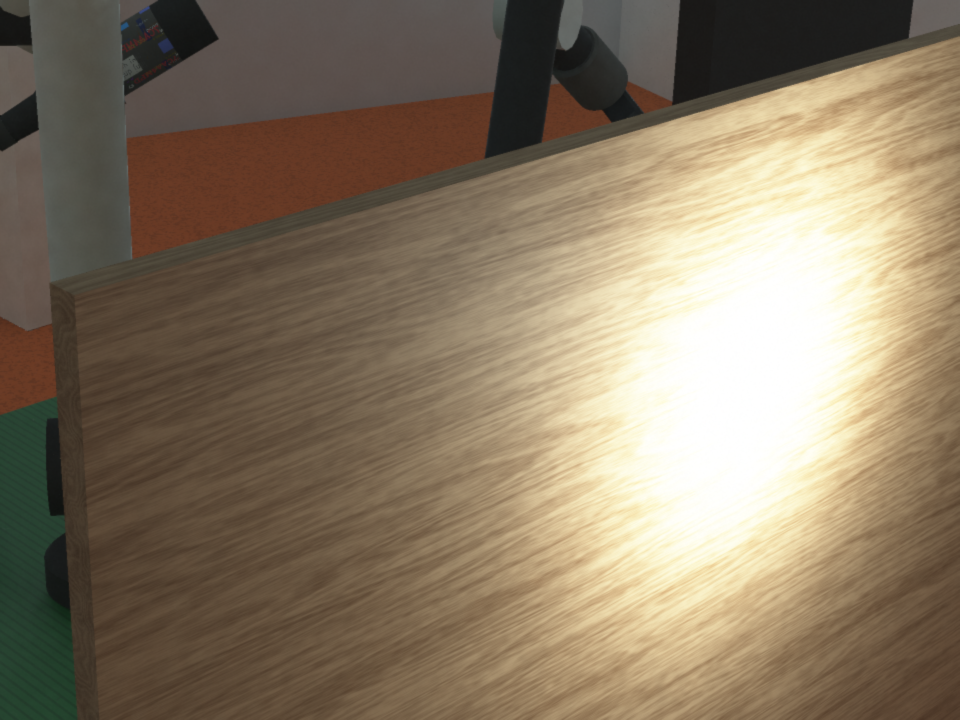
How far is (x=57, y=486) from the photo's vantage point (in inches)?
61.77

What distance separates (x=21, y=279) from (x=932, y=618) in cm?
266.5

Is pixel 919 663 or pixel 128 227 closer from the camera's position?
pixel 128 227

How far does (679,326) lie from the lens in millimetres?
1216

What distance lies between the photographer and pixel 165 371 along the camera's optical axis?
0.92m

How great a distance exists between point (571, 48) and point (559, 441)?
30.81 inches

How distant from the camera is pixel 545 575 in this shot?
119.5 cm

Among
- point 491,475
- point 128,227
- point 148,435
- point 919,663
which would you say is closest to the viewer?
point 148,435

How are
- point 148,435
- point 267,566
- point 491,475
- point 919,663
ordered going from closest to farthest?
point 148,435, point 267,566, point 491,475, point 919,663

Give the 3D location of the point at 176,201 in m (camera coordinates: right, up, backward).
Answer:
(-0.752, 0.393, -4.713)

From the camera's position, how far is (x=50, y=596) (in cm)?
163.2

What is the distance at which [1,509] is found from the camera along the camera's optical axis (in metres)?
1.78

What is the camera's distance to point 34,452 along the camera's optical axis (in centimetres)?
188.5

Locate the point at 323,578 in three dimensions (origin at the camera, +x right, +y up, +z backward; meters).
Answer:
(-0.086, -0.120, -1.045)

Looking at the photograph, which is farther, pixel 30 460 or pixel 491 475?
pixel 30 460

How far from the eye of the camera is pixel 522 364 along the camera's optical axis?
111.2 cm

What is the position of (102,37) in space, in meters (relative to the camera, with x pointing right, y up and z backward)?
(-0.272, 0.233, -1.372)

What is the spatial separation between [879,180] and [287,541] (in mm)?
548

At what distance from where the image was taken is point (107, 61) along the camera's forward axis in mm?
1384

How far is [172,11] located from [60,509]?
0.49 meters

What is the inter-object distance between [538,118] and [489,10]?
398.8 centimetres

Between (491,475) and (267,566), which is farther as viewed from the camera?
(491,475)

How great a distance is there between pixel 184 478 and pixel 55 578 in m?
0.71
